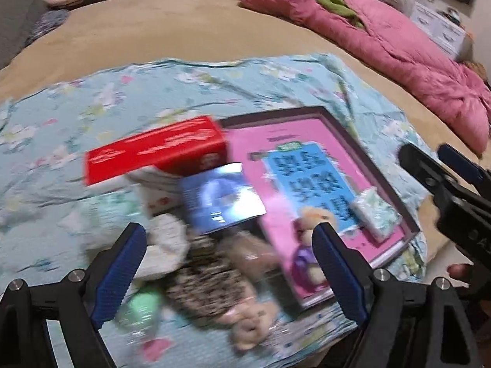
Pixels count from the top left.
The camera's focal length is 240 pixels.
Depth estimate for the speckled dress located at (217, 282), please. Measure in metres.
0.212 m
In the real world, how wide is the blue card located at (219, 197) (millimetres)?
76 mm
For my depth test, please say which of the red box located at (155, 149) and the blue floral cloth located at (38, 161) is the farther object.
the blue floral cloth
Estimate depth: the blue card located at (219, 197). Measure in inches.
9.9 in
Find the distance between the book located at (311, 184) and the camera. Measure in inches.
13.5 in
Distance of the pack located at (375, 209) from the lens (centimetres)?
29.2 cm
